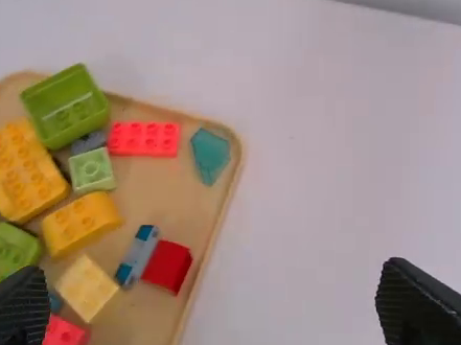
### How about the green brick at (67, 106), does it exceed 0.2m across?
no

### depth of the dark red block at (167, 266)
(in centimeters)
Approximately 29.7cm.

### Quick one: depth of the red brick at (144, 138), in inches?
The red brick at (144, 138) sits about 14.7in away.

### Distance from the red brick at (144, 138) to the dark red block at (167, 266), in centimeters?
12.3cm

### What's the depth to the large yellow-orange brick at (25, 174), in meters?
About 0.349m from the camera.

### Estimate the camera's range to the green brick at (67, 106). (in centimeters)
The camera is 38.6cm from the green brick at (67, 106).

